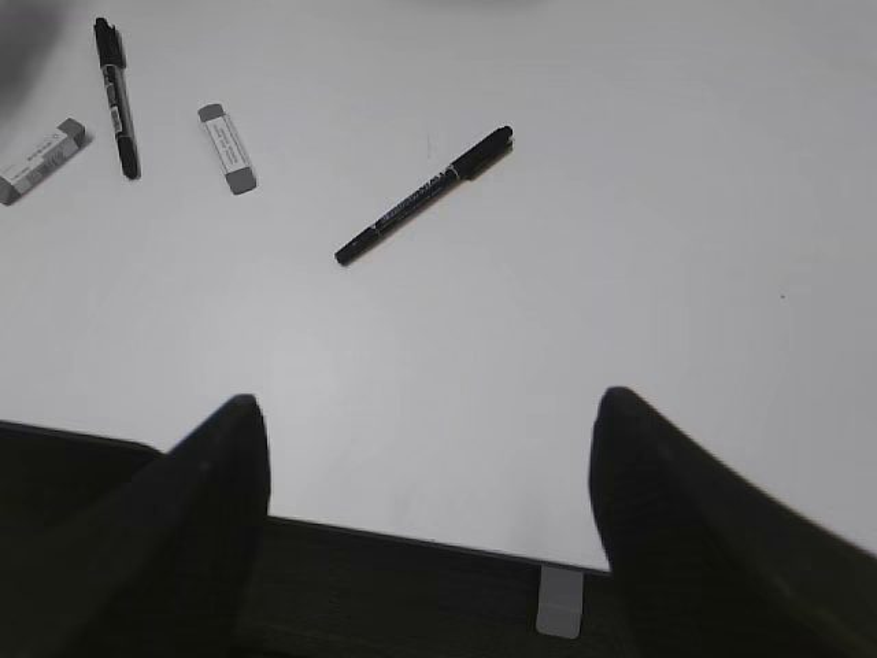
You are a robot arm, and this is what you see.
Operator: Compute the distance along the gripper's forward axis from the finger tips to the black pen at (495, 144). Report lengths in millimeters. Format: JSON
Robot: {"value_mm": 312}
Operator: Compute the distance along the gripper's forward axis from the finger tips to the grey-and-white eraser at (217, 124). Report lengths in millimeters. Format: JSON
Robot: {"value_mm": 328}
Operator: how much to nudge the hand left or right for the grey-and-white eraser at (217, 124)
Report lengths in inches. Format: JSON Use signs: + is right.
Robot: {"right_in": -5.0}
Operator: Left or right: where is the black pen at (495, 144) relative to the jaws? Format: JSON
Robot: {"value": "right"}
